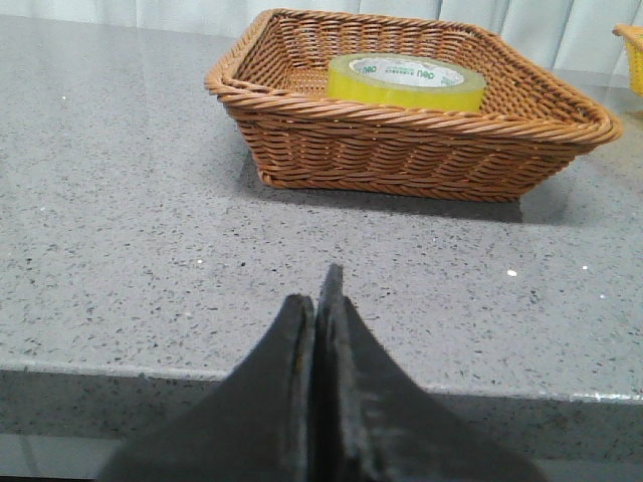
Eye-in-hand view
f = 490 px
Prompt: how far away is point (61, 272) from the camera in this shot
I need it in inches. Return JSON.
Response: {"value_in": 8.9}

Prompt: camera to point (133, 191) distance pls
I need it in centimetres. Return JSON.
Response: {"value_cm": 29.5}

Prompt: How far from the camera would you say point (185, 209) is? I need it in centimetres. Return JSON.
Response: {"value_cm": 28.3}

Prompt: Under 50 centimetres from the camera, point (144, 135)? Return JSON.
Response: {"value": true}

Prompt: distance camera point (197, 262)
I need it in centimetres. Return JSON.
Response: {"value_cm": 24.0}

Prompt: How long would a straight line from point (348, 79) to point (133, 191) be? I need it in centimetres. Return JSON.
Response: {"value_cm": 15.1}

